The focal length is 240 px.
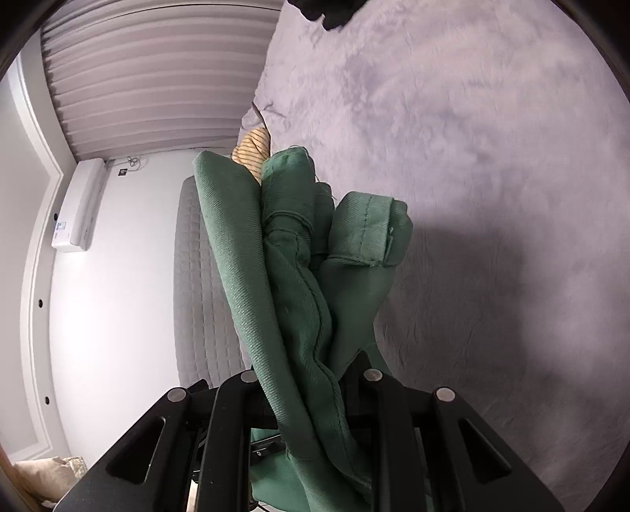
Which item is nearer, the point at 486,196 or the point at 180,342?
the point at 486,196

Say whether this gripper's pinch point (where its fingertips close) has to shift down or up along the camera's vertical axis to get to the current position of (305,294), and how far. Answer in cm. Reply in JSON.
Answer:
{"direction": "up", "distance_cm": 2.9}

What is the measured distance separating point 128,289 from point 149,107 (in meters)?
1.38

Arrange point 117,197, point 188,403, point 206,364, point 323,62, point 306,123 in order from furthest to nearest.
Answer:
1. point 117,197
2. point 206,364
3. point 306,123
4. point 323,62
5. point 188,403

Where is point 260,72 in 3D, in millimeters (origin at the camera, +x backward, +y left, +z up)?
(-1234, 342, 1337)

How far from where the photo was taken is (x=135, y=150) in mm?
1609

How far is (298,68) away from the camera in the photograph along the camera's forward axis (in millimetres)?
455

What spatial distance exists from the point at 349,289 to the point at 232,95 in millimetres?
1916

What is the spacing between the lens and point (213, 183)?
0.07 m

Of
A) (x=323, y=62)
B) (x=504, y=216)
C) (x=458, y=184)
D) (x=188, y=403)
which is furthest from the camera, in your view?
(x=323, y=62)

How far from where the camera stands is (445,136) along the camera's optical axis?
147 mm

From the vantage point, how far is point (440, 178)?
162 mm

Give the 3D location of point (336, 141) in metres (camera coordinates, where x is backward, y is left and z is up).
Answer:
(-0.316, -0.037, 0.182)

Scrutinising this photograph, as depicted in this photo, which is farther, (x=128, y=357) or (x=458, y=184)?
(x=128, y=357)

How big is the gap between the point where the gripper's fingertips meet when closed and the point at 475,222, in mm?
131

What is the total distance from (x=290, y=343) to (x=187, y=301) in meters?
1.50

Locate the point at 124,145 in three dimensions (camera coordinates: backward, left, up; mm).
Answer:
(-1481, 1666, 1098)

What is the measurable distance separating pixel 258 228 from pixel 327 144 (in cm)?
32.8

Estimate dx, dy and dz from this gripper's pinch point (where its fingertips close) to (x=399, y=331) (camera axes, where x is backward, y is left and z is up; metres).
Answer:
(-0.091, -0.086, -0.025)

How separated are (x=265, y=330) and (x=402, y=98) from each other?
0.24m

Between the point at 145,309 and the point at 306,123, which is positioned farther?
the point at 145,309

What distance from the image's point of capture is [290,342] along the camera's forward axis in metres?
0.07

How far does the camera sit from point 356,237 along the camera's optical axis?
82 mm

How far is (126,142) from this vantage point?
1.47m

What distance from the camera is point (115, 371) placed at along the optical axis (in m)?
1.17

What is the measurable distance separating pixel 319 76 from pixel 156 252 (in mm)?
1679

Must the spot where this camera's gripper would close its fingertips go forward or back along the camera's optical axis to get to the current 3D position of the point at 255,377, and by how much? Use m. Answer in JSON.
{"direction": "back", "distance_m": 0.052}
